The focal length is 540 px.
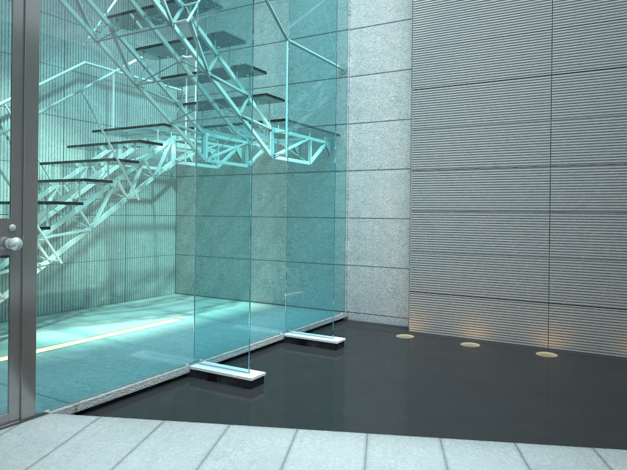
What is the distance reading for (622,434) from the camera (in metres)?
2.24

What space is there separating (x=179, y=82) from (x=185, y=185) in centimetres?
55

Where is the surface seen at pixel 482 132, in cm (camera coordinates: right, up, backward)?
(122, 60, -392)

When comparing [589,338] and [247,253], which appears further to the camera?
[589,338]

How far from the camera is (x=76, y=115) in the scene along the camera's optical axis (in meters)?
2.36

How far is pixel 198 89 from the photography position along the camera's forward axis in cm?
301

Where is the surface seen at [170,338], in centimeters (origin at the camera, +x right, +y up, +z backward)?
(-75, -65, -286)

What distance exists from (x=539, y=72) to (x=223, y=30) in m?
2.19

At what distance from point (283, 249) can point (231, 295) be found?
3.16ft

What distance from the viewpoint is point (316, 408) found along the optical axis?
250cm

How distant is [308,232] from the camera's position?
147 inches

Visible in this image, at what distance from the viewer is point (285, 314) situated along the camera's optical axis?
3.83 m

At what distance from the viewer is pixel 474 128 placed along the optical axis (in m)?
3.95

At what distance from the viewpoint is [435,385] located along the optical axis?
2.85m

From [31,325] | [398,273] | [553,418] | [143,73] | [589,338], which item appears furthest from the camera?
[398,273]

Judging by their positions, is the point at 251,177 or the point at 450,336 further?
the point at 450,336

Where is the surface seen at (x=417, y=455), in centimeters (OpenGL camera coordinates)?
(36, -83, -188)

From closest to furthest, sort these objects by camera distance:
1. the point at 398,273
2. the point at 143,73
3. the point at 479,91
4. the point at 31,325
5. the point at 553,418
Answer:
1. the point at 31,325
2. the point at 553,418
3. the point at 143,73
4. the point at 479,91
5. the point at 398,273

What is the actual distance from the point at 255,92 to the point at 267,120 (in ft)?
0.70

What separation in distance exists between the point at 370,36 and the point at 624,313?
111 inches

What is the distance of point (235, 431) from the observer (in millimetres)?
2075

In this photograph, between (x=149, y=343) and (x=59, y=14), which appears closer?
(x=59, y=14)

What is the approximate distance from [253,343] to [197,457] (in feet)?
5.39
